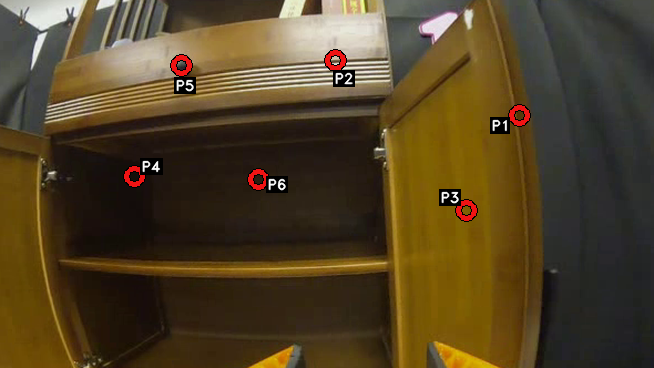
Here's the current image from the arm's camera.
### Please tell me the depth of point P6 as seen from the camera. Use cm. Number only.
79.8

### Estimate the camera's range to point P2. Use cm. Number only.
45.2

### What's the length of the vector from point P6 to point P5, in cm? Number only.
40.3

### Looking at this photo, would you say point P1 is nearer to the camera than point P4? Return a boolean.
true

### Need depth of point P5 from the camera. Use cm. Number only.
43.5

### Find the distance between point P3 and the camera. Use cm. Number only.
22.9

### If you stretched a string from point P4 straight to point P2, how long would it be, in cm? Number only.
57.1

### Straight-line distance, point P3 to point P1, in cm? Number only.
9.1

